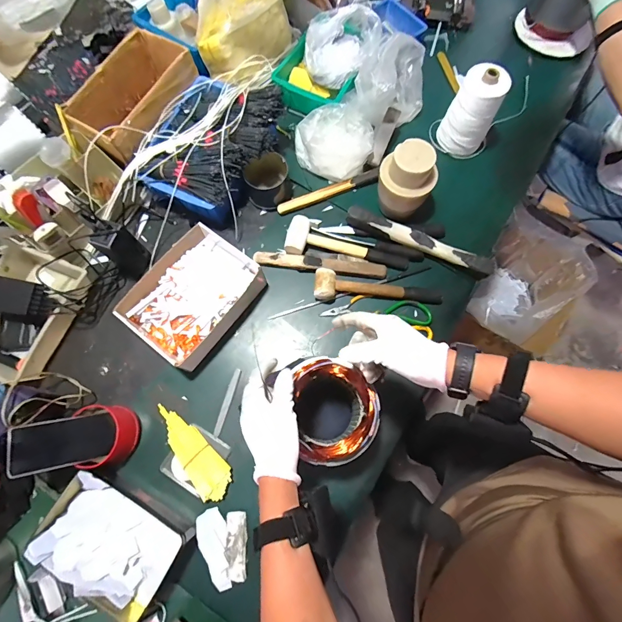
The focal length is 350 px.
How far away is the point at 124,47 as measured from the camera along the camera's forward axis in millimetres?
765

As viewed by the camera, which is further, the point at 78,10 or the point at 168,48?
the point at 78,10

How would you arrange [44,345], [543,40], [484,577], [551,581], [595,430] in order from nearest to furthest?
[551,581], [484,577], [595,430], [44,345], [543,40]

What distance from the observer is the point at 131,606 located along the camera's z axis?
0.550m

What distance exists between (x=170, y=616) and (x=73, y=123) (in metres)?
0.939

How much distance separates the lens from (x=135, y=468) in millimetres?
641

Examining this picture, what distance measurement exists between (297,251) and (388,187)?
0.223 meters

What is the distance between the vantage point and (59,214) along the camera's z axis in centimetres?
71.6

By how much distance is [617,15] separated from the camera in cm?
74.9

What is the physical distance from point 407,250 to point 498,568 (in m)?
0.568

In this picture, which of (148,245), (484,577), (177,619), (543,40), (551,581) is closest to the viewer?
(551,581)

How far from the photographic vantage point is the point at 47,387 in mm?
666

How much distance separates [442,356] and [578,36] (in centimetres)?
107.2

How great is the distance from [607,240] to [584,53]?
555 mm

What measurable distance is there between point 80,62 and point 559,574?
1361 millimetres

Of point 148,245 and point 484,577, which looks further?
point 148,245

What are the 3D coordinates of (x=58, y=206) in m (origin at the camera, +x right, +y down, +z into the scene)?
(-0.519, -0.216, 0.715)

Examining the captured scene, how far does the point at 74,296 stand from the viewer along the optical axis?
2.238 ft

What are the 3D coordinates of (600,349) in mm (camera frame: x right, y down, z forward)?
(1296, 171, 1557)

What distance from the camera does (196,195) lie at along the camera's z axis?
71.1cm

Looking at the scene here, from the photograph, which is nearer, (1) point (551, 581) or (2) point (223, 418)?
(1) point (551, 581)

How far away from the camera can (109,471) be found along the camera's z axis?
2.054ft

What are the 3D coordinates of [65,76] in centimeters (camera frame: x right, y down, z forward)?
(-65.9, -63.0, 93.0)
